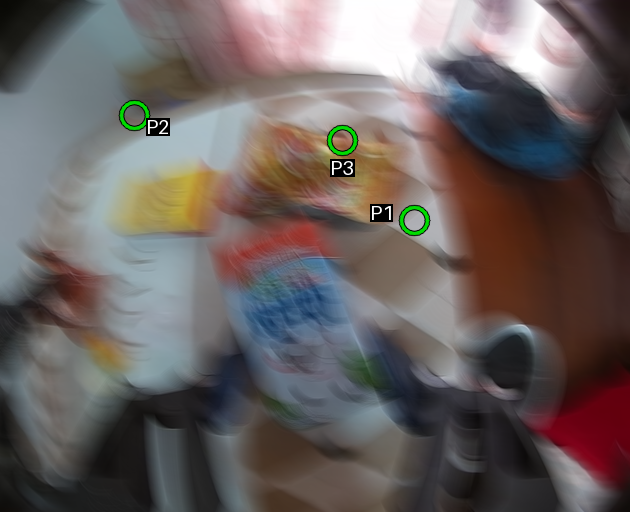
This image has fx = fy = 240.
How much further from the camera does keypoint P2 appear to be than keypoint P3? ~20.3 inches.
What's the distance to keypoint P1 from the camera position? ~6.1 inches.
